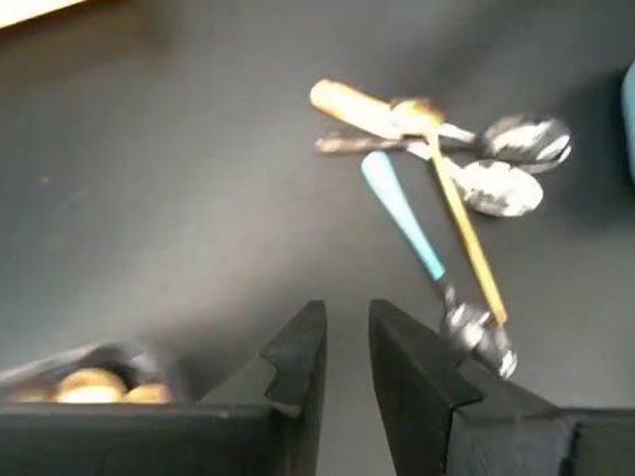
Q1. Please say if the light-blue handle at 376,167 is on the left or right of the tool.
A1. right

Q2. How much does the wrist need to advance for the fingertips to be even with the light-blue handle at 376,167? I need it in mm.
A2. 192

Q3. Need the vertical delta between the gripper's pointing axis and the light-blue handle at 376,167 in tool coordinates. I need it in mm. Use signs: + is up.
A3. +5

